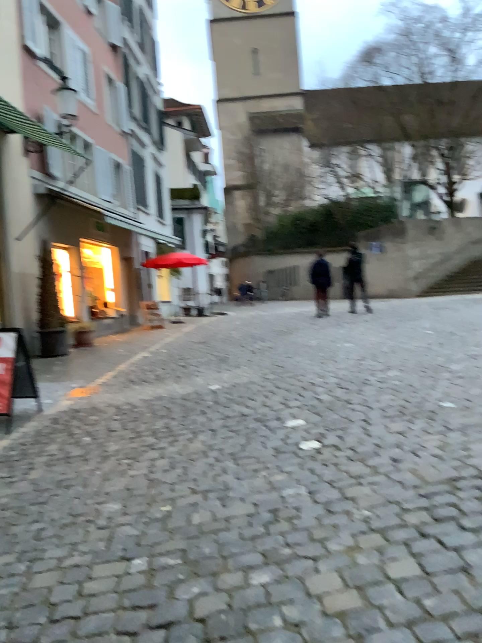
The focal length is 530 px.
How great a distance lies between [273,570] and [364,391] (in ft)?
9.11

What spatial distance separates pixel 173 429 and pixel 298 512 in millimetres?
1961

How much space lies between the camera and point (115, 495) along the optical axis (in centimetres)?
335

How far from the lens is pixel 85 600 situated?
2.29m

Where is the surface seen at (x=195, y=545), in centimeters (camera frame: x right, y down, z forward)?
(-22, 113, 261)

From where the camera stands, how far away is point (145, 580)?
2375mm

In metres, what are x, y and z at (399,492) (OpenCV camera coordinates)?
(0.85, 0.95, 2.85)

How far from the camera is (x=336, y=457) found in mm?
3445

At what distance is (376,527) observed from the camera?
2525mm

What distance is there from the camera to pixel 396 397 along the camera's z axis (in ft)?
14.9

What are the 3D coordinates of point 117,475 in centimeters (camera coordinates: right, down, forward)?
(-84, 111, 368)

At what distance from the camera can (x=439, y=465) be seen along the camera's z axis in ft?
10.2

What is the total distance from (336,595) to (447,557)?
0.52 meters

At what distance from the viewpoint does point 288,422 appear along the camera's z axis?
4305mm

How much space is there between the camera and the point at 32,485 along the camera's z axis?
3.68m
